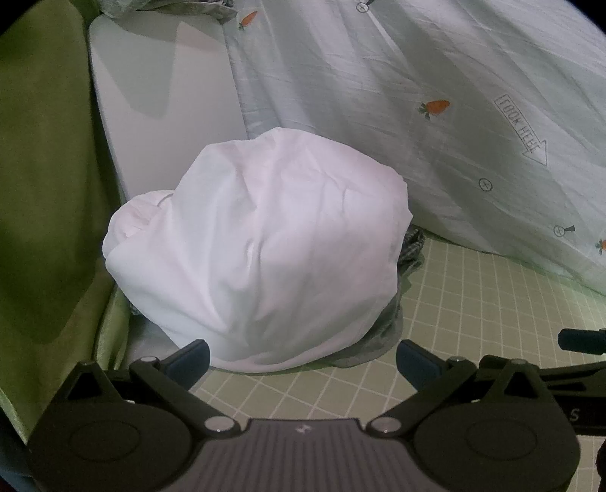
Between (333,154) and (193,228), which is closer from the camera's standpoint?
(193,228)

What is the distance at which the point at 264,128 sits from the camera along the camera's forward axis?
2.116 feet

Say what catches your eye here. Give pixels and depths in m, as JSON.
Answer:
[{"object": "white garment", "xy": [257, 257], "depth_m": 0.296}, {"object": "white panel", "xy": [163, 94], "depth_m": 0.437}, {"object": "green grid mat", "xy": [473, 302], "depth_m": 0.423}]

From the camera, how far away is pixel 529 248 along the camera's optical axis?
457 millimetres

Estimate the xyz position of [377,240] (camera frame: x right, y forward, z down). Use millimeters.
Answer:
(85, 328, -33)

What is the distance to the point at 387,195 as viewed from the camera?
1.211 feet

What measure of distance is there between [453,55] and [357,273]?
42.4 centimetres

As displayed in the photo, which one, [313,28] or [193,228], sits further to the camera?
[313,28]

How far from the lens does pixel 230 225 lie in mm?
309

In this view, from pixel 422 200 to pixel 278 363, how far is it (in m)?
0.444

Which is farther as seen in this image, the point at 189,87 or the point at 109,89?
the point at 189,87

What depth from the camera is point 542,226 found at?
0.409m

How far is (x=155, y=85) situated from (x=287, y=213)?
0.418 meters

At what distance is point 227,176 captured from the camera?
317mm

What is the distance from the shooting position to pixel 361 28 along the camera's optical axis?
1.273 feet

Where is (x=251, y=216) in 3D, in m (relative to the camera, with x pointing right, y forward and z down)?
(-0.062, 0.317, -0.060)

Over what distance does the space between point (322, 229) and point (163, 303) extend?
0.221 metres

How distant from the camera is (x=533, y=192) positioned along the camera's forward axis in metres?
0.386
